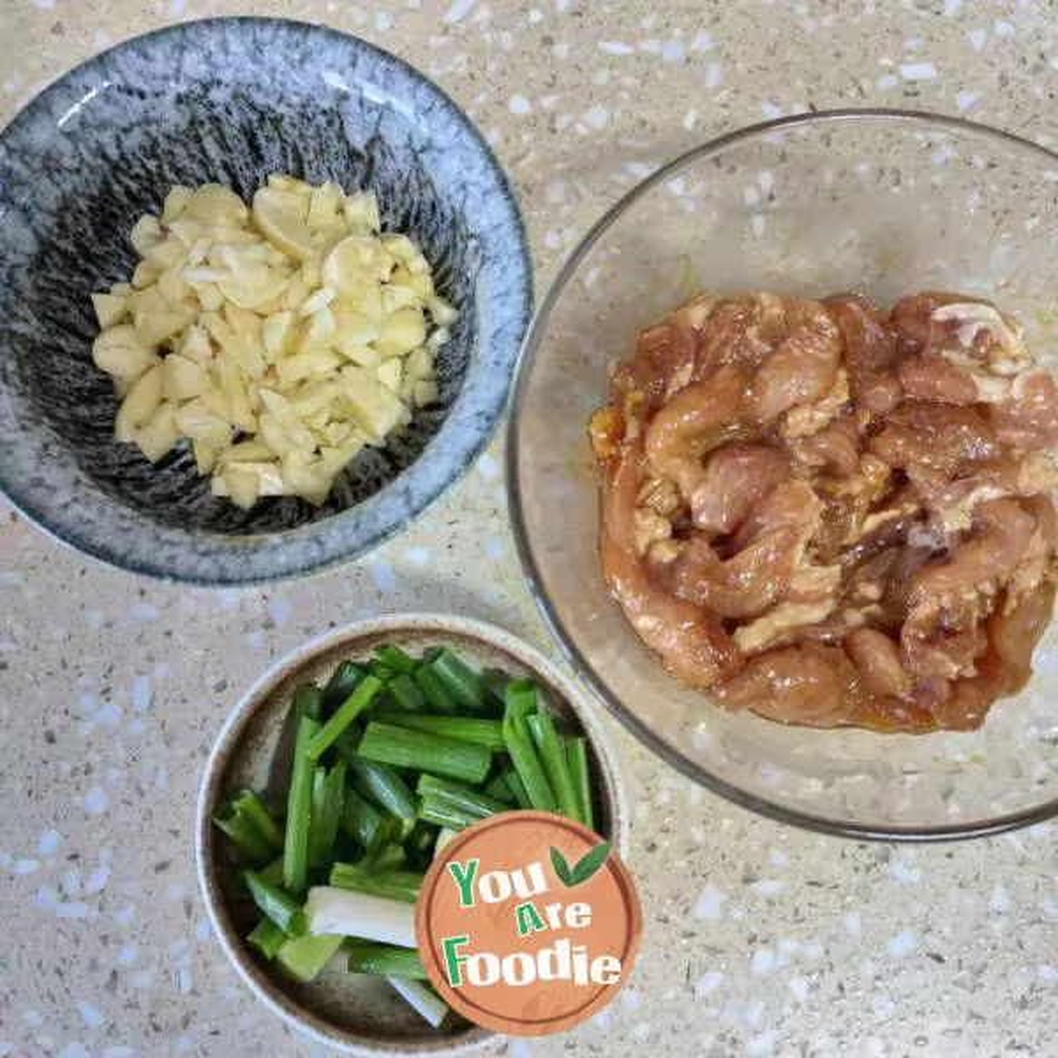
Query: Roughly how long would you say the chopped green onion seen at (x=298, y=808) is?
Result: 5.1 centimeters
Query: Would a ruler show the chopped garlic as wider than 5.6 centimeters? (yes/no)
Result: Yes
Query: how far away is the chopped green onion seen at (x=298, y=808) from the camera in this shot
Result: 44.2 centimeters
